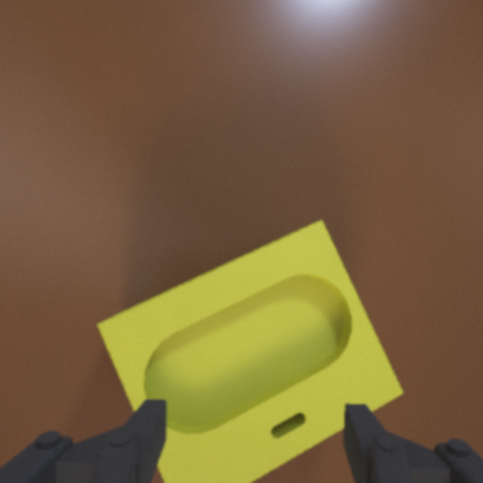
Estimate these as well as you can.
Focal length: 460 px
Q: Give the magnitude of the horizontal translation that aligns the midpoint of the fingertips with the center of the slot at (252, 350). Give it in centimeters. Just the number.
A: 1.3
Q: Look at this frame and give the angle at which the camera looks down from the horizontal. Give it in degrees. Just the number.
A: 82
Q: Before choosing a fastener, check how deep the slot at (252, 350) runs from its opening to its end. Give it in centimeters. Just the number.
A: 1.0
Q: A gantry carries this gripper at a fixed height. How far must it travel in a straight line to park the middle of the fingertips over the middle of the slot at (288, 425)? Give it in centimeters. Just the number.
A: 2.4
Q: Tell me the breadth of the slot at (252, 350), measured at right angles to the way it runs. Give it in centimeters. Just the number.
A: 3.6
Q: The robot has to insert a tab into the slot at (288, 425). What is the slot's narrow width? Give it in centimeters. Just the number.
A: 0.5
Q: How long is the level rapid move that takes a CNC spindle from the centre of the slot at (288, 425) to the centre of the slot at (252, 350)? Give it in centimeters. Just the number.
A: 3.0
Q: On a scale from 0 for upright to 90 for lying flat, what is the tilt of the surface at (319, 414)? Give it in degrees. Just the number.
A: 90
